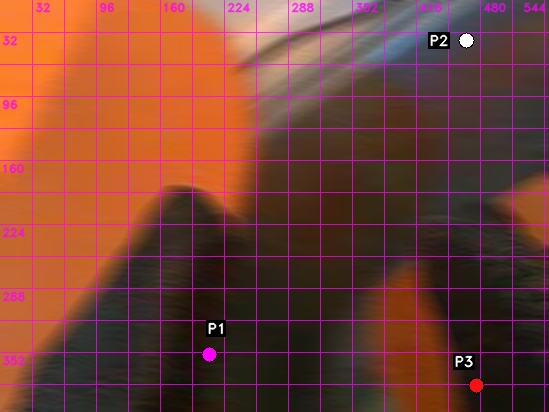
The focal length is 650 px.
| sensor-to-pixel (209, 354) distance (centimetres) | 8.2 |
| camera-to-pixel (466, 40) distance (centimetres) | 38.3 |
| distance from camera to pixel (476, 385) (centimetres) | 8.5 |
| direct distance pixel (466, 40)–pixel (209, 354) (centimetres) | 34.8 |
